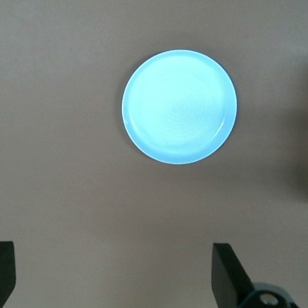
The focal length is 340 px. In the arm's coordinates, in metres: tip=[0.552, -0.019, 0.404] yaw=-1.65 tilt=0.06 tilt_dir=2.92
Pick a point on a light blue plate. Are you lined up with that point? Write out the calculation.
Light blue plate: at (179, 106)
Where the gripper would land: (130, 137)
Gap right in the image ≈ 0.082 m
Gap up in the image ≈ 0.048 m
Image right, in the arm's axes = (cos(yaw), sin(yaw)) = (cos(-1.65), sin(-1.65)) = (-0.079, -0.997)
Image up, in the arm's axes = (-sin(yaw), cos(yaw)) = (0.997, -0.079)
Move = gap right * image right + gap up * image up = 0.082 * (-0.079, -0.997) + 0.048 * (0.997, -0.079) = (0.041, -0.086) m
Goal = tip + move = (0.552, -0.019) + (0.041, -0.086) = (0.593, -0.105) m
Length of the move = sqrt(0.041^2 + (-0.086)^2) = 0.095 m
Lined up (within 0.02 m)? 0.095 >= 0.02, so no
